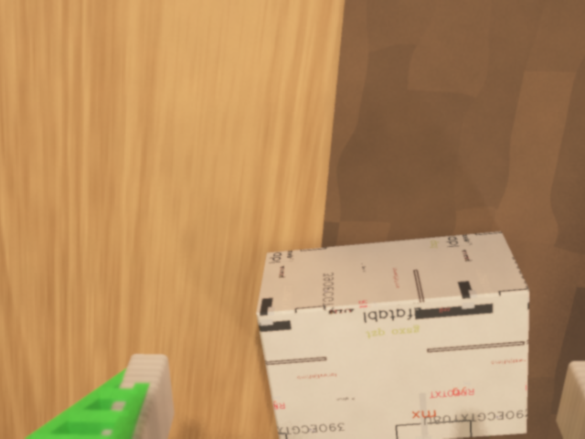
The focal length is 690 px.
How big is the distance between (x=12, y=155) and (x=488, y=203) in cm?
18.1

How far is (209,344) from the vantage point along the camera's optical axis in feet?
0.978

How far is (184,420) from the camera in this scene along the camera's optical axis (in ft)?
1.041

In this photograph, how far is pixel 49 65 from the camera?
0.248 metres

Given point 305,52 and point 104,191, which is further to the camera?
point 104,191

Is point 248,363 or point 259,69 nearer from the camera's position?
point 259,69

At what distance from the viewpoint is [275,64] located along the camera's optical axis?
0.244m

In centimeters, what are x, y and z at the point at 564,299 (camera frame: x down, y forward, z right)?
(3.2, 27.7, 11.0)

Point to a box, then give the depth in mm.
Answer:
(397, 339), 237 mm

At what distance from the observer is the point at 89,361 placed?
30.5 centimetres

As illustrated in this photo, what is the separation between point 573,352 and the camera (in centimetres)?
28.8

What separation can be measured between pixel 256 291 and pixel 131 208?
6.0cm

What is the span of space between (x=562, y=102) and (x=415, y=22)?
60 mm

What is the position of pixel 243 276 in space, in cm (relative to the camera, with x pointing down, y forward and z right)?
(2.3, 28.2, -2.0)

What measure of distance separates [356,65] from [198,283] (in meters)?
0.109

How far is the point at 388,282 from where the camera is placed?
24.3 cm

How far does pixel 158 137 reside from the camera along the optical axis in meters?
0.258

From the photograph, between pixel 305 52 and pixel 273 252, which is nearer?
pixel 305 52
